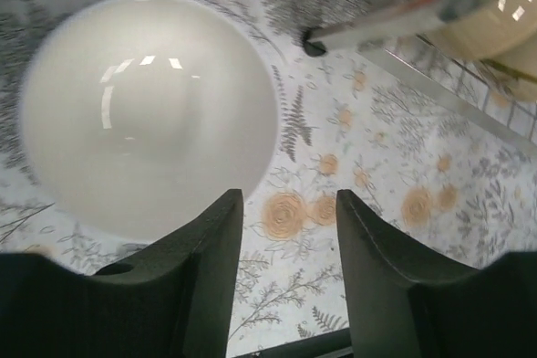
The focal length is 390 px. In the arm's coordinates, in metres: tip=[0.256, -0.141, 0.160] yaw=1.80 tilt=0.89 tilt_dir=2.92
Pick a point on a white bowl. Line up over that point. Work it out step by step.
White bowl: pixel (151, 116)
Spot straight below the gripper: (222, 162)
Gap right in the picture ≈ -0.034 m
Gap up in the picture ≈ 0.026 m
Picture right, in the arm's axes = (cos(yaw), sin(yaw)) = (cos(1.80), sin(1.80)) = (-0.227, 0.974)
Picture up, in the arm's axes = (-sin(yaw), cos(yaw)) = (-0.974, -0.227)
Move = gap right × picture right + gap up × picture up = -0.034 × (-0.227, 0.974) + 0.026 × (-0.974, -0.227) = (-0.018, -0.039) m
Goal = tip + move = (0.256, -0.141) + (-0.018, -0.039) = (0.238, -0.180) m
Length of the move = √((-0.018)² + (-0.039)²) = 0.043 m
Already lined up (within 0.02 m)? 0.043 ≥ 0.02, so no
